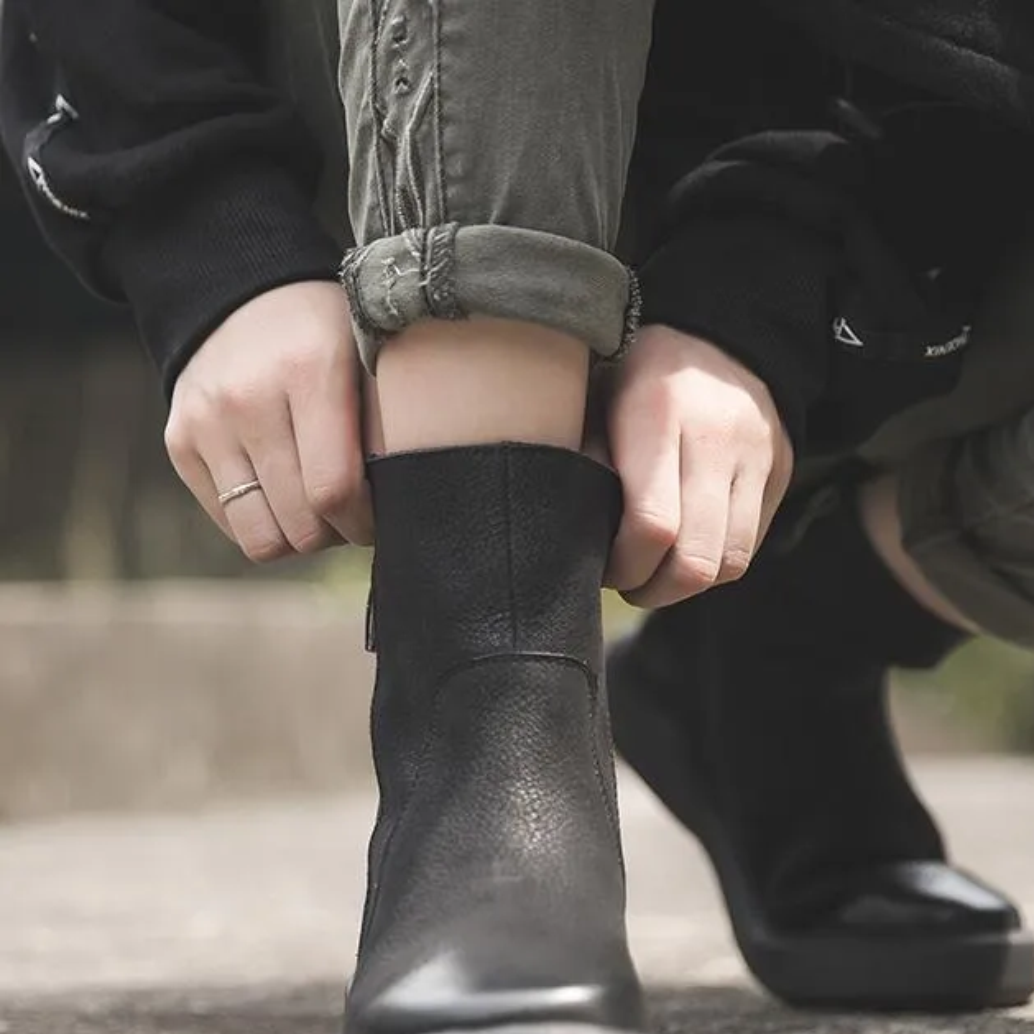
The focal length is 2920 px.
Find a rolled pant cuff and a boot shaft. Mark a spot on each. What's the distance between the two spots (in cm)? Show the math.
Rolled pant cuff: at (490, 283), depth: about 99.8 cm
Boot shaft: at (489, 553), depth: about 101.0 cm
Difference in the image plane: about 9.2 cm
Depth difference = 101.0 - 99.8 = 1.2 cm
Straight-line distance = sqrt(difference in the image plane^2 + depth difference^2) = sqrt(9.2^2 + 1.2^2) = 9.3 cm
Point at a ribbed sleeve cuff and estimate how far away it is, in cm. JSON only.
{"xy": [214, 255], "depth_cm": 109.2}
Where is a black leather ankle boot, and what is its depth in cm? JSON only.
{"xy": [489, 829], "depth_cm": 99.0}
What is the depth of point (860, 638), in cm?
138.9
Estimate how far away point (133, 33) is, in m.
1.153
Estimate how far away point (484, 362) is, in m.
1.011
